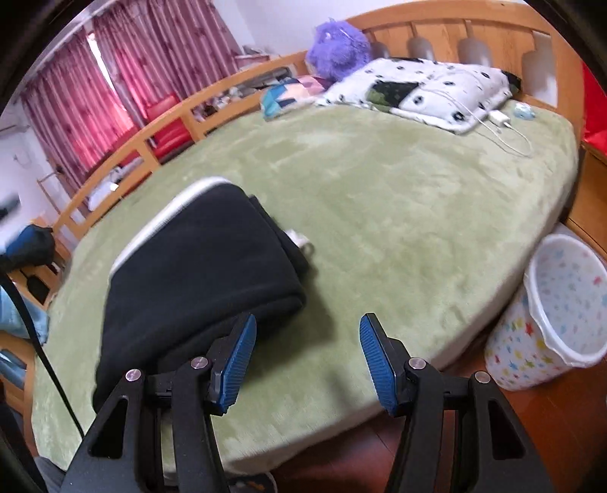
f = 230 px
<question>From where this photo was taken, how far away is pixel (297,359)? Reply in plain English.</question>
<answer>In this image, the depth of pixel (297,359) is roughly 195 mm.</answer>
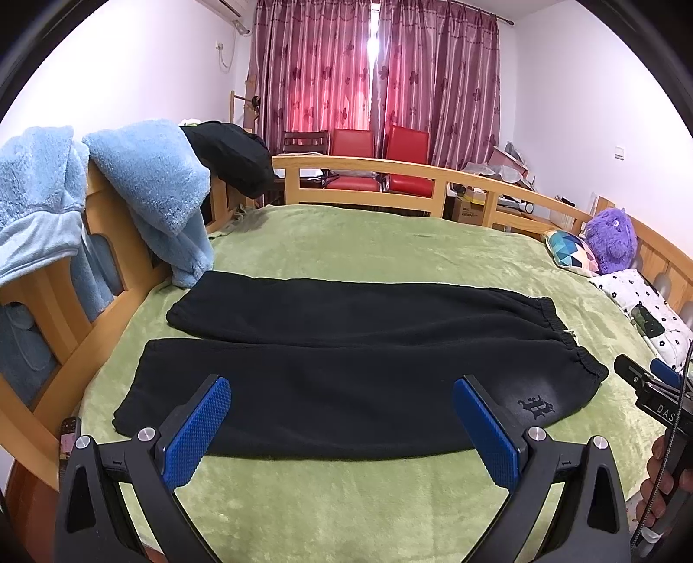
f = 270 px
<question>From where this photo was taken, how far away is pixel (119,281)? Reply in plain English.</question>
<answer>In this image, the depth of pixel (119,281) is roughly 458 mm.</answer>
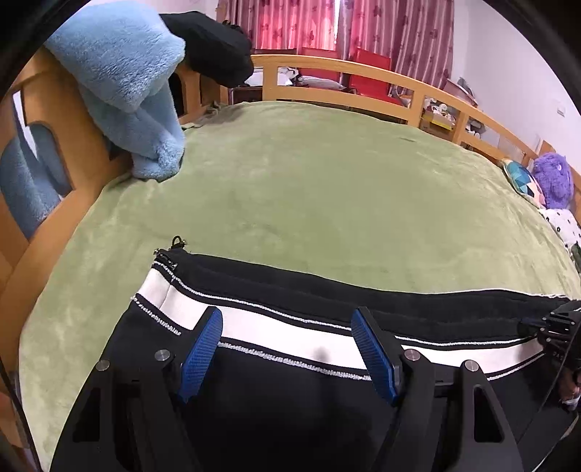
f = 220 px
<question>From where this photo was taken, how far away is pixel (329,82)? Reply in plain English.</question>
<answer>In this image, the depth of pixel (329,82) is roughly 1349 mm.</answer>
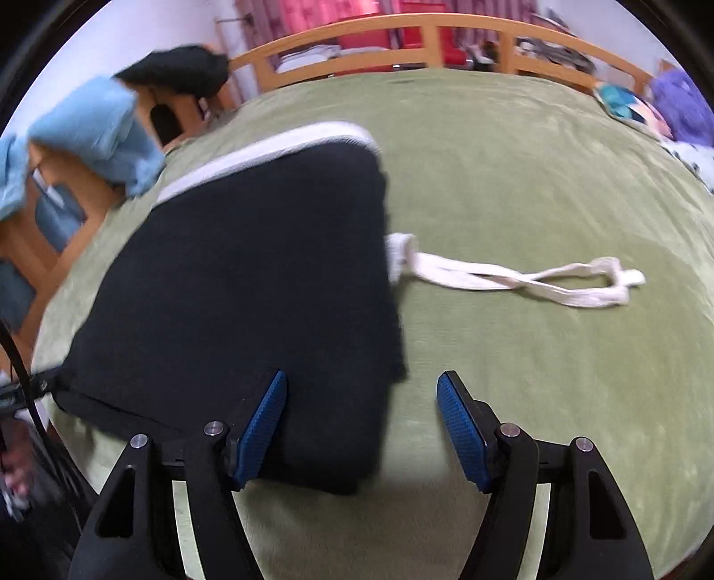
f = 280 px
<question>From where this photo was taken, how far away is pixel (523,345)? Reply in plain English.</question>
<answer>In this image, the depth of pixel (523,345) is roughly 137 mm.</answer>
